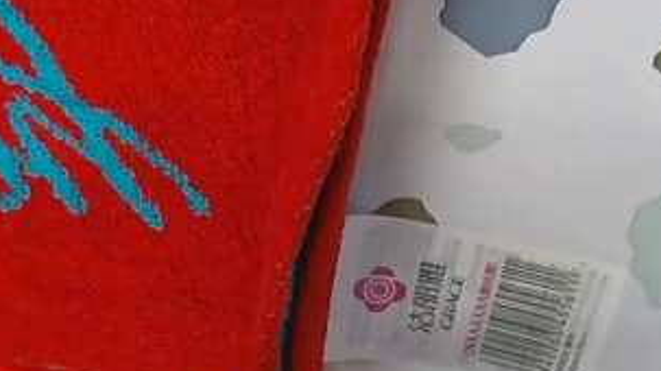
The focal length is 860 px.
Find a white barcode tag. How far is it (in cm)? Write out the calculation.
Location: (430, 295)
Opposite edges: (336, 285), (608, 325)
Apparent size = √((608 - 336)² + (325 - 285)²) = 275 px
Physical size ≈ 4.8 cm
Depth = focal length × physical size / apparent size = 860 × 4.8 / 275 = 15.0 cm
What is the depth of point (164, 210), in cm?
15.8
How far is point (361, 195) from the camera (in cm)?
15.0
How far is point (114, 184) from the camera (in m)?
0.159
